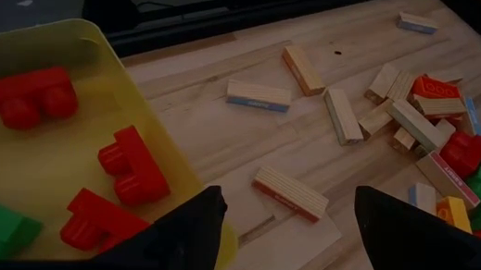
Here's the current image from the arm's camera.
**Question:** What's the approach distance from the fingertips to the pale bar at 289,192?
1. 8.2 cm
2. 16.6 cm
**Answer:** 2

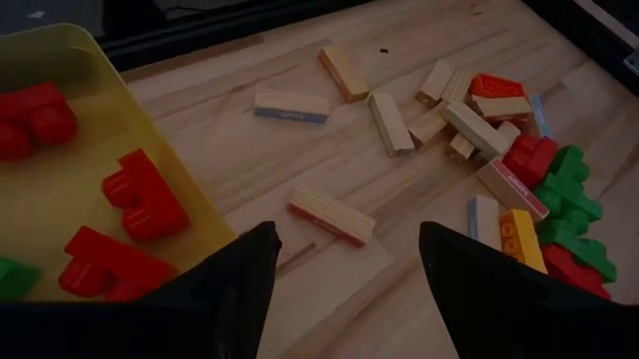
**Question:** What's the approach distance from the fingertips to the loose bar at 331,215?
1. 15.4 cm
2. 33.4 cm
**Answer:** 1

